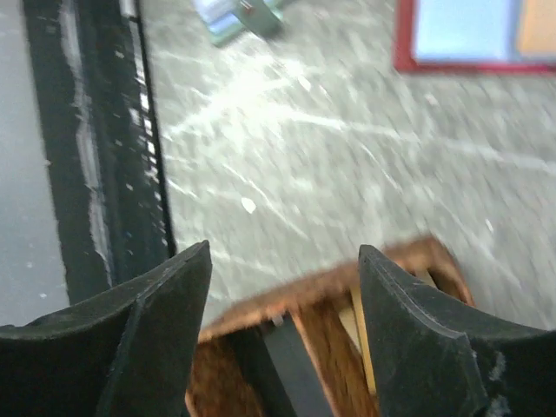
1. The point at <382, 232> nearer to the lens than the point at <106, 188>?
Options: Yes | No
Yes
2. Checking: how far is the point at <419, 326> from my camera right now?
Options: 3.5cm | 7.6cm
7.6cm
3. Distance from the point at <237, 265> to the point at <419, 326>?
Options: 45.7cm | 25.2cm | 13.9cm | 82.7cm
25.2cm
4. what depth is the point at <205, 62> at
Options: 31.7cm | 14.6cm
31.7cm
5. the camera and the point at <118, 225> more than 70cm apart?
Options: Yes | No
No
